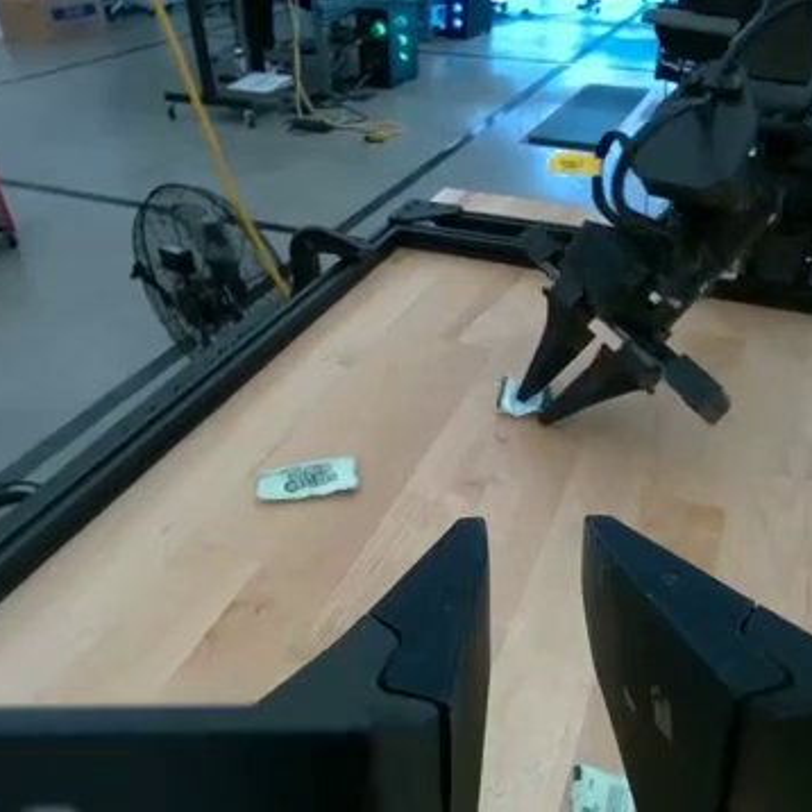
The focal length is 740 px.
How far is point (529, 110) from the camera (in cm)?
453.1
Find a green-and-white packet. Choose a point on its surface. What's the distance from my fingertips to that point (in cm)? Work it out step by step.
Where the fingertips would meet: pixel (530, 540), depth ≈ 11.0 cm
Green-and-white packet: pixel (311, 479), depth ≈ 45.7 cm
Forward = object depth - fingertip depth = 45.7 - 11.0 = 34.7 cm
Right of the fingertips ≈ -10.3 cm
Down from the fingertips ≈ 2.3 cm
Straight-line distance = sqrt(forward^2 + right^2 + down^2) = sqrt(34.7^2 + (-10.3)^2 + 2.3^2) = 36.3 cm
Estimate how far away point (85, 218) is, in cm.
314.5
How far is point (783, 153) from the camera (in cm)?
44.8
